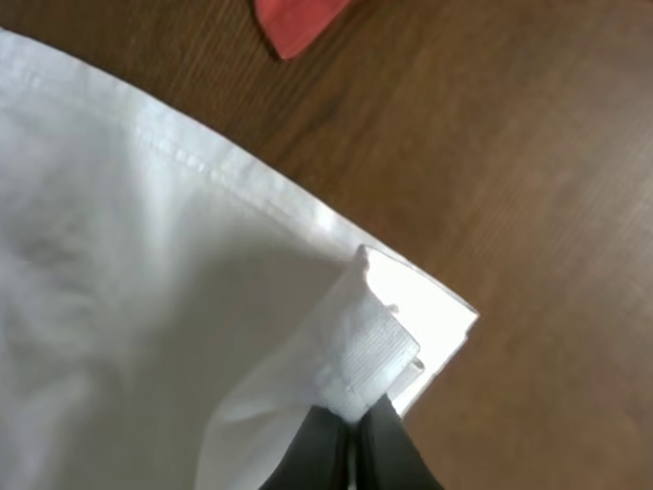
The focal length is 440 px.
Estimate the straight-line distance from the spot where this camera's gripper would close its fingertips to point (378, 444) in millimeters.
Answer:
30

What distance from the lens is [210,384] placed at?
0.215 metres

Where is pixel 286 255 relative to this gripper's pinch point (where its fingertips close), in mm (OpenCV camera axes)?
(-23, -30, 107)

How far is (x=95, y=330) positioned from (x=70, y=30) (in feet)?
0.473

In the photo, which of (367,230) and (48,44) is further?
(48,44)

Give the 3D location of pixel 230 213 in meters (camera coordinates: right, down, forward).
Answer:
(-0.044, -0.015, 0.205)

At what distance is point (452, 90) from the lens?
0.587ft

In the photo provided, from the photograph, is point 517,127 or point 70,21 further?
point 70,21

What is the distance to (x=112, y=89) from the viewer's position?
211 mm

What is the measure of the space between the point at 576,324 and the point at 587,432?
4.8cm

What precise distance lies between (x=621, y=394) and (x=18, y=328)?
289 millimetres

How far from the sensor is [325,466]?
6.0 cm

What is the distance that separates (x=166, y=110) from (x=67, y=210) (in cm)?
7.2

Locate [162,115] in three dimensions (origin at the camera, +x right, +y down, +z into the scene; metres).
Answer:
(-0.075, -0.060, 0.207)

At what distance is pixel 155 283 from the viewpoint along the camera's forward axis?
0.217 metres

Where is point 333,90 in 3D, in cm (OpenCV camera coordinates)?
(0.3, -6.6, 18.9)

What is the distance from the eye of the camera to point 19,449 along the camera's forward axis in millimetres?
243

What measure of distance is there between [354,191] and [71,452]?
0.202 metres

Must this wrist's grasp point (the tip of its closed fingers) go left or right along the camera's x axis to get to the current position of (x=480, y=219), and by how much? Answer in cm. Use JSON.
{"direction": "right", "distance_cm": 6.0}

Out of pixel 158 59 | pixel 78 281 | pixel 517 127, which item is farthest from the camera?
pixel 78 281

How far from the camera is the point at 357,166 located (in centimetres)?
19.1

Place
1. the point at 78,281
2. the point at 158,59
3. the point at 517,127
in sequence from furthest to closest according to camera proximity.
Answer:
the point at 78,281
the point at 158,59
the point at 517,127

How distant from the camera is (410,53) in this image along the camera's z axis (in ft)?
0.593

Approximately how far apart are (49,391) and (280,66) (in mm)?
202

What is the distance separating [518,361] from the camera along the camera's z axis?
0.607 feet

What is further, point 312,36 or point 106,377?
point 106,377

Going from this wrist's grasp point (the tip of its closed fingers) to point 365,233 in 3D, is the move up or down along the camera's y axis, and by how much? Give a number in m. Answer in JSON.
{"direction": "up", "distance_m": 0.040}
